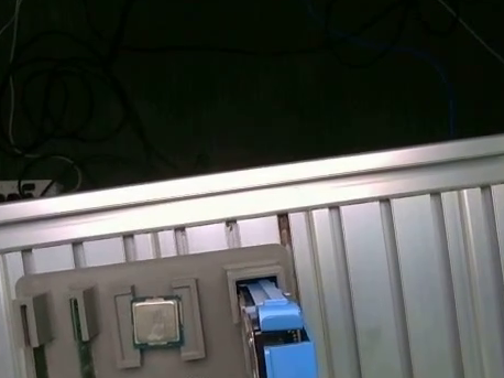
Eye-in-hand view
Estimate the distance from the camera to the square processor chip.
The square processor chip appears at a camera distance of 31.5 cm.
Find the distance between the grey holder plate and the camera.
From where the picture was taken, the grey holder plate is about 32.7 cm away.
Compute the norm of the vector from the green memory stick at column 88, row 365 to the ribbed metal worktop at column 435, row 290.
Measured in 3D, the distance from the green memory stick to the ribbed metal worktop is 26.8 cm.
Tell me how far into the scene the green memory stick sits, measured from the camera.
Relative to the camera, the green memory stick sits at a depth of 31.5 cm.
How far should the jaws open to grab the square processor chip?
The square processor chip is approximately 3.5 cm in width.
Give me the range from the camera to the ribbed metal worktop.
The ribbed metal worktop appears at a camera distance of 33.6 cm.
